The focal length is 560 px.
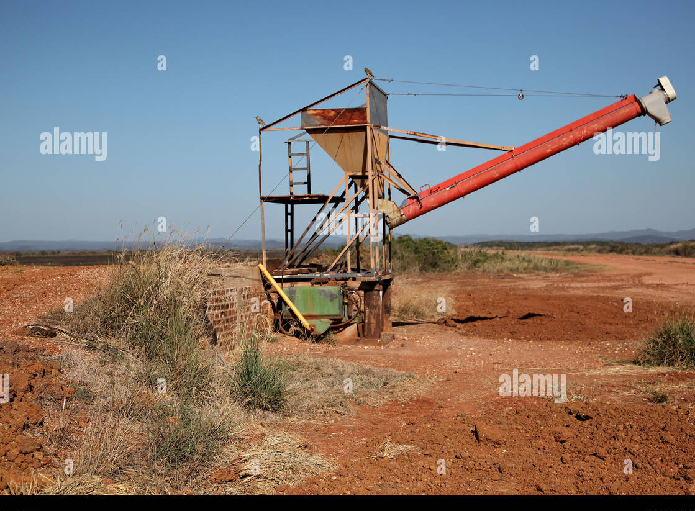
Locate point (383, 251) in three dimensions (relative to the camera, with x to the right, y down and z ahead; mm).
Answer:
(804, -84, 12529)

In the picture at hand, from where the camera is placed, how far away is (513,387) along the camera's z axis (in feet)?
28.2

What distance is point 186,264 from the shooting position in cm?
916

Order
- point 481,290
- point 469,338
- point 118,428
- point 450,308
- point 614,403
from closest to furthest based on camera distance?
point 118,428
point 614,403
point 469,338
point 450,308
point 481,290

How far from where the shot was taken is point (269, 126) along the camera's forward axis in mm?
12637

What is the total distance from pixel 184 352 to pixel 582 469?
16.2 ft

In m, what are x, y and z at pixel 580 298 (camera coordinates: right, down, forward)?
(7.40, 1.36, 17.83)

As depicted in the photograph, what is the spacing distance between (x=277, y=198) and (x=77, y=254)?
150 feet

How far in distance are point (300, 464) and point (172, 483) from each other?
4.03 ft

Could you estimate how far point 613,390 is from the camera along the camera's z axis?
796 centimetres

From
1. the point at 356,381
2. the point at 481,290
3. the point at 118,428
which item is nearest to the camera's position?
the point at 118,428

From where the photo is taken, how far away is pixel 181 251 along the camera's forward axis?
30.6ft

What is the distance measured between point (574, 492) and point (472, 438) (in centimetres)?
153

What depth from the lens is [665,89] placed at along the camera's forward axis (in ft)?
40.8

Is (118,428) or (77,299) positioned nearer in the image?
(118,428)

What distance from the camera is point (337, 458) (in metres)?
5.91

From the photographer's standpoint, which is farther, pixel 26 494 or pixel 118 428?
pixel 118 428

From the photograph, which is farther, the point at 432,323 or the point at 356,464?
the point at 432,323

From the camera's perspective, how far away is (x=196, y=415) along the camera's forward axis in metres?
6.16

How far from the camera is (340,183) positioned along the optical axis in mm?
12832

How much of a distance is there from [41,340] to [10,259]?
16423 millimetres

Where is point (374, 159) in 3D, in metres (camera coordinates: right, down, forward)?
(0.60, -2.14, 12.55)

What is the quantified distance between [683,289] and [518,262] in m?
13.5
